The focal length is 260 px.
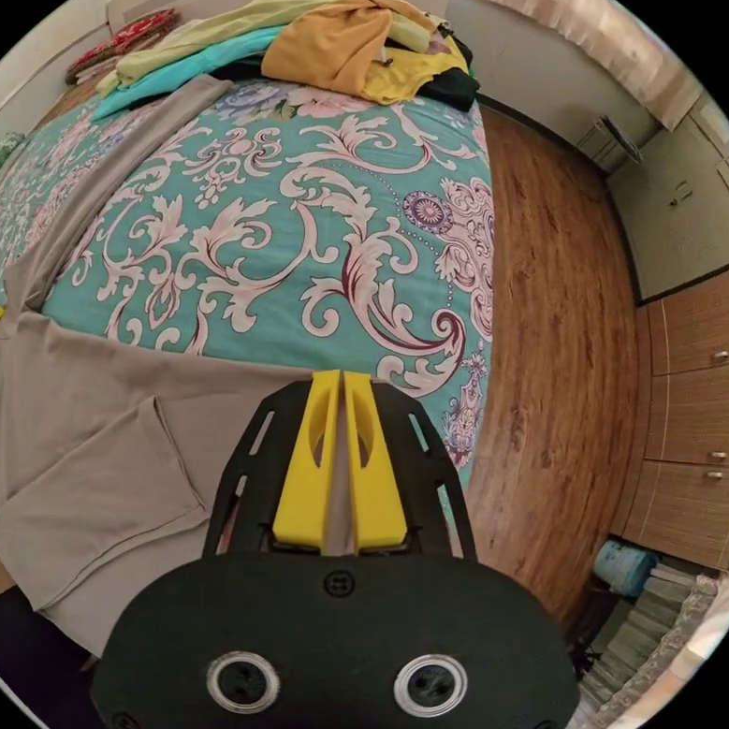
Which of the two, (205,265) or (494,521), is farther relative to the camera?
(494,521)

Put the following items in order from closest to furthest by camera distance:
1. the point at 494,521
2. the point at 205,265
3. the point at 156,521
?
the point at 156,521
the point at 205,265
the point at 494,521

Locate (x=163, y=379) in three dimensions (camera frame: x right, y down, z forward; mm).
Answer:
(-159, 10, 170)

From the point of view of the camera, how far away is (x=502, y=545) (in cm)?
75.3

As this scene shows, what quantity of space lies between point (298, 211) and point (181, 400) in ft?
0.615

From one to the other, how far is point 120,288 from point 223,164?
0.566ft

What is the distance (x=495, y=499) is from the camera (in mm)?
771

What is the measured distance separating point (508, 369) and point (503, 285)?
0.309 m

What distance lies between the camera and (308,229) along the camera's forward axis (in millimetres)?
203

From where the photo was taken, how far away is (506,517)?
0.769 meters

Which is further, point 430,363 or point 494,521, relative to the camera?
point 494,521

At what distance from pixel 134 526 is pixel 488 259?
395 mm

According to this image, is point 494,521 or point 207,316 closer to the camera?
point 207,316

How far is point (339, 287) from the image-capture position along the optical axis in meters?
0.195

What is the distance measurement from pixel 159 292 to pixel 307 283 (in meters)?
0.138

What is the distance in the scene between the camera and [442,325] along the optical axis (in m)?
0.198

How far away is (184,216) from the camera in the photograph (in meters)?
0.199

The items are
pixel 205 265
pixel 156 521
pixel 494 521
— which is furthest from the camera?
pixel 494 521

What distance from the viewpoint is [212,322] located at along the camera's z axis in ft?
0.611

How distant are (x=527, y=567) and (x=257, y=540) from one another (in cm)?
125.1

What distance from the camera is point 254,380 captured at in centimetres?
17.4

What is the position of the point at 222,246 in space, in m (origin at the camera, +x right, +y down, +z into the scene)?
(-0.121, -0.105, 0.196)

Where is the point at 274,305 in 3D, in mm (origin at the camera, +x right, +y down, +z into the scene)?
(-68, -46, 190)
